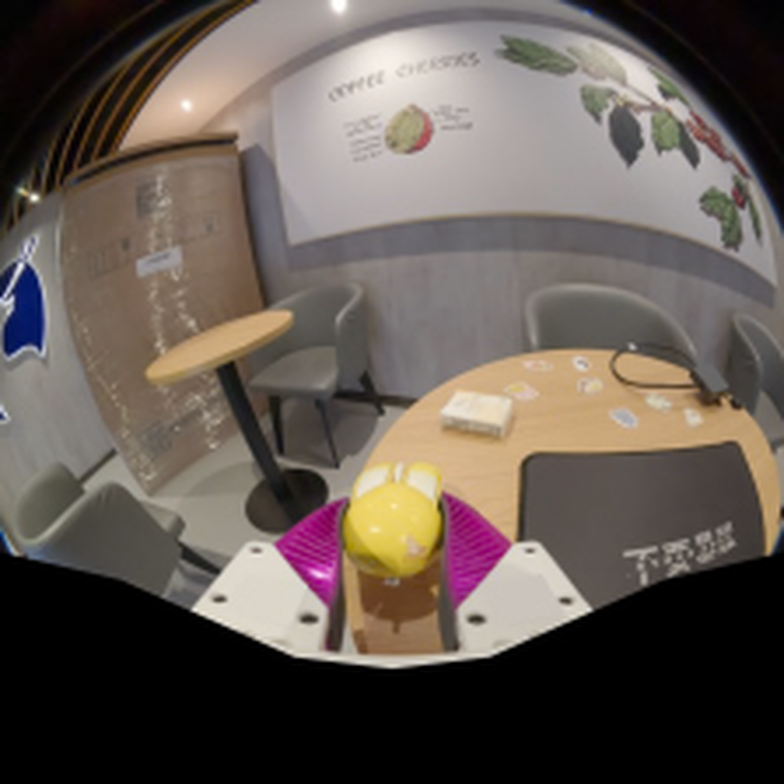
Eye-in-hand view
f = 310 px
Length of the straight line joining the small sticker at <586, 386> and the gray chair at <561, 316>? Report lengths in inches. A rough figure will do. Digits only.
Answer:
28
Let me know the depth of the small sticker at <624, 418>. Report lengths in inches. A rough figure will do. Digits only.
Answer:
11
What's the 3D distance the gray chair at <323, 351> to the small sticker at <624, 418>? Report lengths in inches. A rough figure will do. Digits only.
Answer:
63
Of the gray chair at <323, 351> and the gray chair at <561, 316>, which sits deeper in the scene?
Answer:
gray chair at <323, 351>
